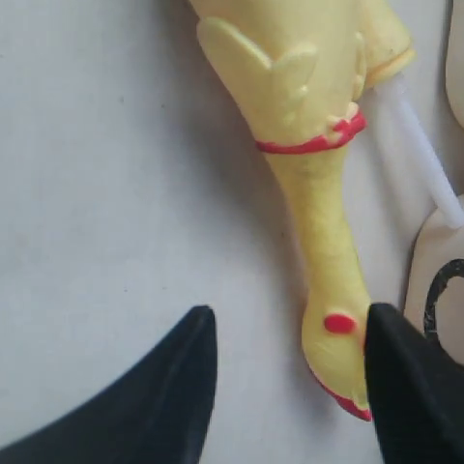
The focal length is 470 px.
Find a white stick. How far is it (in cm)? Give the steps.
Position in the image: (391, 92)
Endpoints: (387, 82), (454, 229)
Apparent span = √((454 - 387)² + (229 - 82)²) = 162 px
Actual span ≈ 9.4 cm
Distance = focal length · actual span / apparent span = 470 · 9.4 / 162 = 27.3 cm
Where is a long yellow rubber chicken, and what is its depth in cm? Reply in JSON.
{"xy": [295, 62], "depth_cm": 17.8}
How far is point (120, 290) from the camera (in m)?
0.218
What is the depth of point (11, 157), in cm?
19.2
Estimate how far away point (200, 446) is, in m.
0.099
